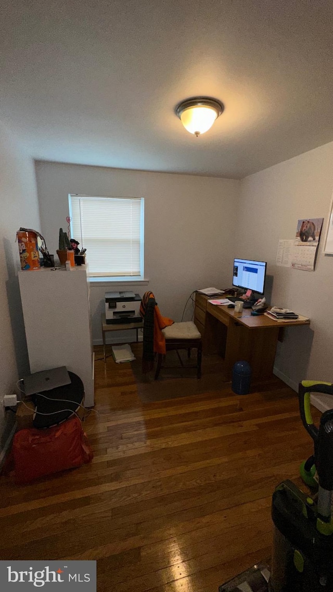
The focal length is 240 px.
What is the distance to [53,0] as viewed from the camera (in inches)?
34.6

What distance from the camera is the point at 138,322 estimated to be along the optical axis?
3074 mm

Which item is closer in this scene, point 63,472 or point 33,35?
point 33,35

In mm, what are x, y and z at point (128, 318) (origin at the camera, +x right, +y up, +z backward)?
(-487, -282, -3055)

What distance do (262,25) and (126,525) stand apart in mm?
2457

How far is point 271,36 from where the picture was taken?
3.34ft

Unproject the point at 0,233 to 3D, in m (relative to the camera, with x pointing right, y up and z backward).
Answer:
(-1.19, 0.45, -1.72)

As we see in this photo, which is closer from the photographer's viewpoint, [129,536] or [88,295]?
[129,536]

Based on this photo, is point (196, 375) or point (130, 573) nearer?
point (130, 573)

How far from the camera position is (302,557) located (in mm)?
828

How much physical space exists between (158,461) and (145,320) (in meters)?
1.20

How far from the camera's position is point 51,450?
5.05 feet

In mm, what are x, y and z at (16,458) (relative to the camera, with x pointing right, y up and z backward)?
(-929, -1003, -1485)

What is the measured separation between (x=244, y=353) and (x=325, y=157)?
199 cm

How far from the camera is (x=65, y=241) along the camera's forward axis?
6.86 feet

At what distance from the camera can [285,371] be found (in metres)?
2.71

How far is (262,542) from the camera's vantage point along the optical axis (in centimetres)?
126

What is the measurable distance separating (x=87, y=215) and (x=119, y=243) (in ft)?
1.77

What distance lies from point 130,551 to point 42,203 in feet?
10.6

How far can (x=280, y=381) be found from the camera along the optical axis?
2.73 metres

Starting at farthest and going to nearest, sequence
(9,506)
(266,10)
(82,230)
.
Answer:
(82,230) → (9,506) → (266,10)

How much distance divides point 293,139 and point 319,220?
73cm

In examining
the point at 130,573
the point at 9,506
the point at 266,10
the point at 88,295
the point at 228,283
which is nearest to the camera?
the point at 266,10
